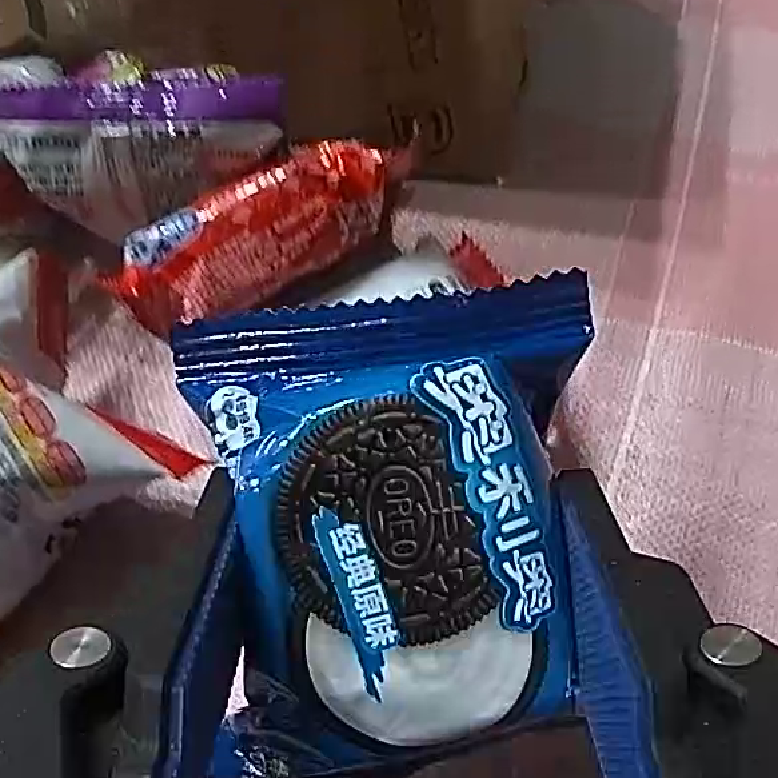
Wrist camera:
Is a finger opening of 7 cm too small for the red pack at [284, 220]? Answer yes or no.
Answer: No
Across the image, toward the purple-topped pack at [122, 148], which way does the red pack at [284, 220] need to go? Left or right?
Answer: left
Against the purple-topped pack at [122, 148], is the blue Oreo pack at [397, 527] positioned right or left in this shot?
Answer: right
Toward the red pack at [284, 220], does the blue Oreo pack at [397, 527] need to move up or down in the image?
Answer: up
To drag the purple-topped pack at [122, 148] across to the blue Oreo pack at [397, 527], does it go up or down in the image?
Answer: down
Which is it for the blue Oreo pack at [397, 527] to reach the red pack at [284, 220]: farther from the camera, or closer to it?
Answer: farther
